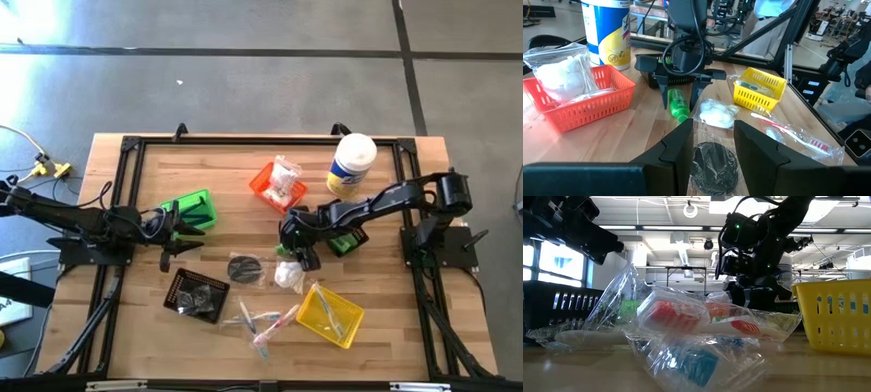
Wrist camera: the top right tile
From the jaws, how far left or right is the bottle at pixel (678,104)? Left: 5.1 centimeters.
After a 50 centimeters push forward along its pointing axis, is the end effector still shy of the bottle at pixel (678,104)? No.
